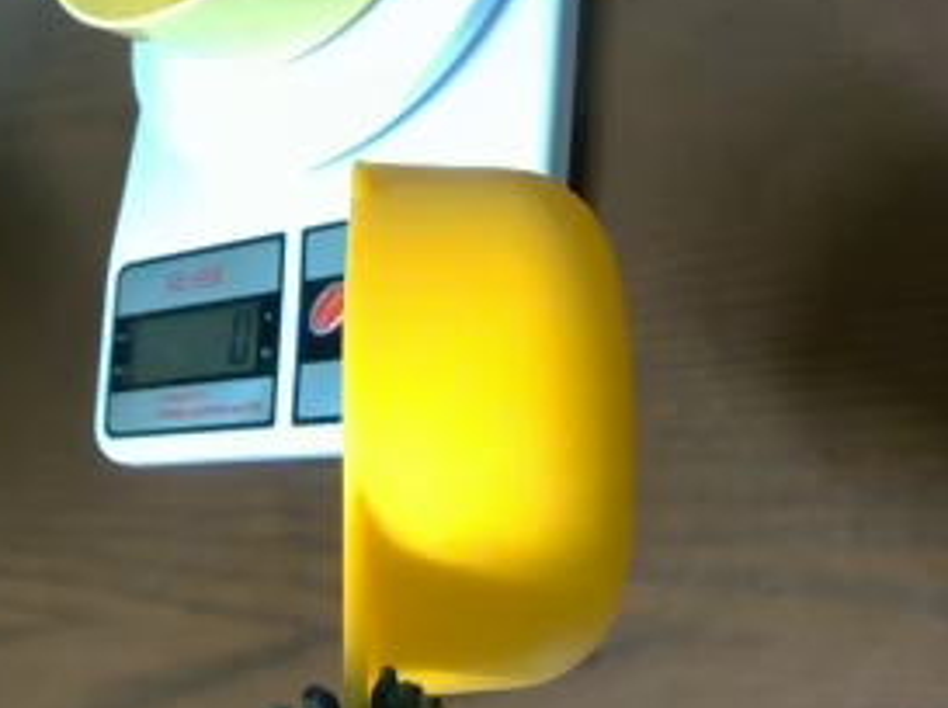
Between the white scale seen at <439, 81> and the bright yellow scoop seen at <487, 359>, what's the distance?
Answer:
Approx. 20.4cm.
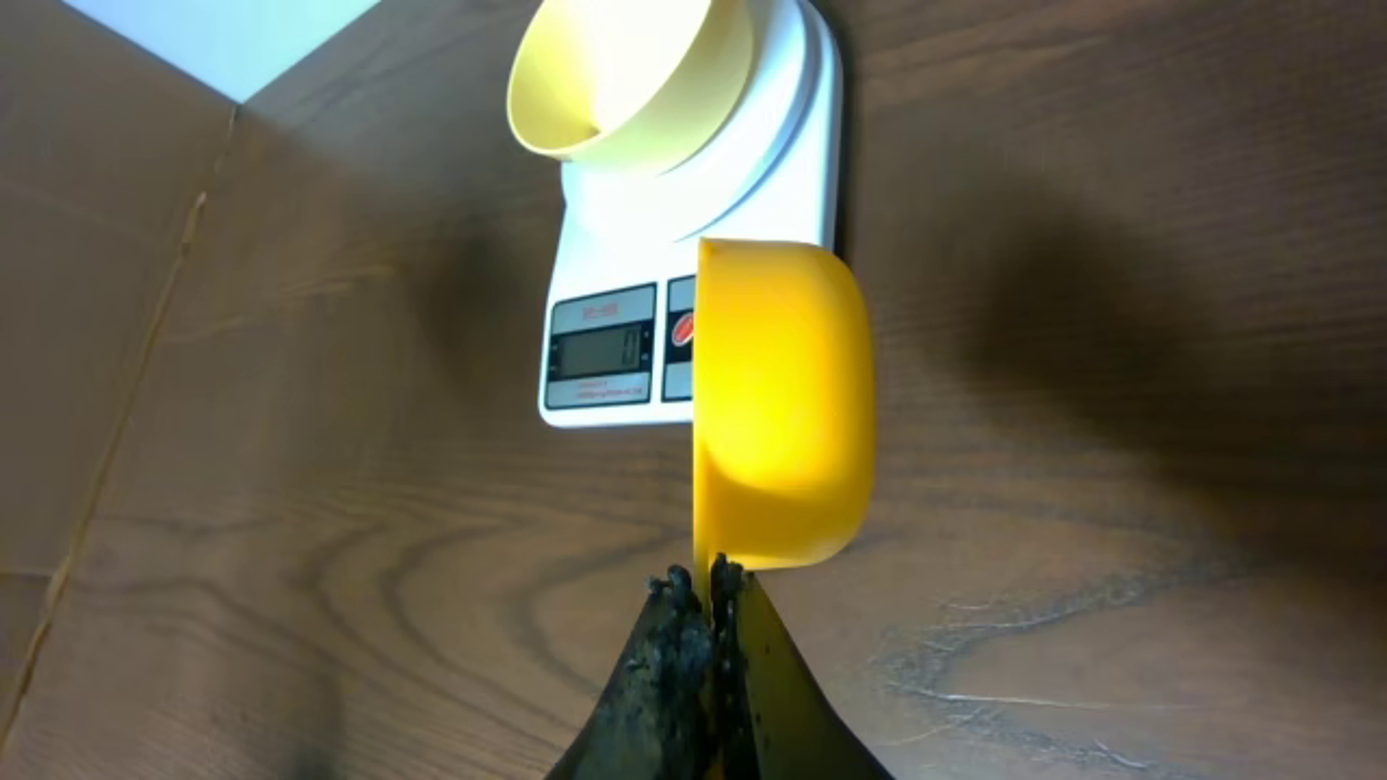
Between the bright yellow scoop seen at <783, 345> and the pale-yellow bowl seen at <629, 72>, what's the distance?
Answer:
Approx. 27.3cm.
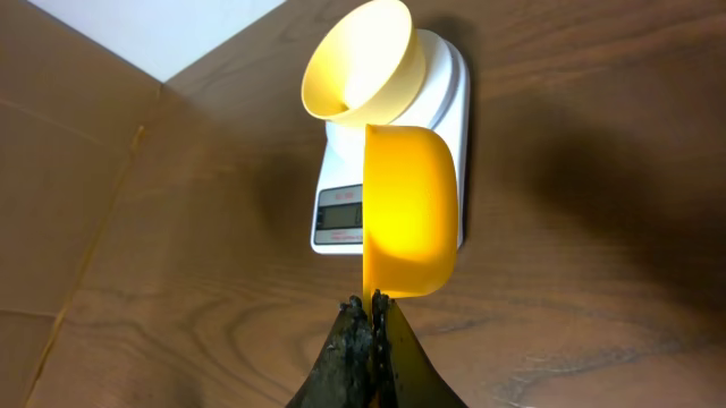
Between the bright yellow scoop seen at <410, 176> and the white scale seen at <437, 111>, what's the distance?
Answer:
Approx. 21.4cm.
